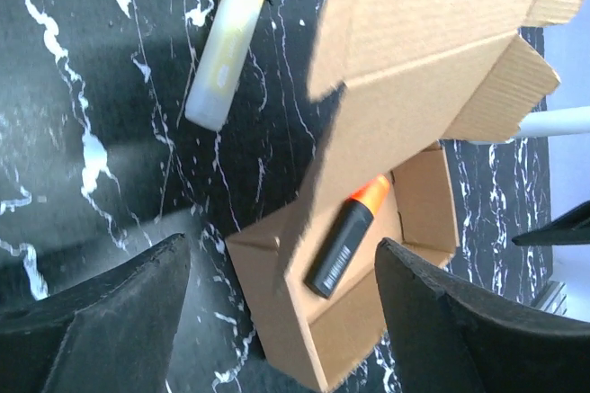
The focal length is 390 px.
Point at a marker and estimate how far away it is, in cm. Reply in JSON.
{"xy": [349, 238], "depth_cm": 28.4}
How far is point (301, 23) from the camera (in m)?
0.269
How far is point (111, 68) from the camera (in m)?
0.187
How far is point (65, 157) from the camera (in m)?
0.175
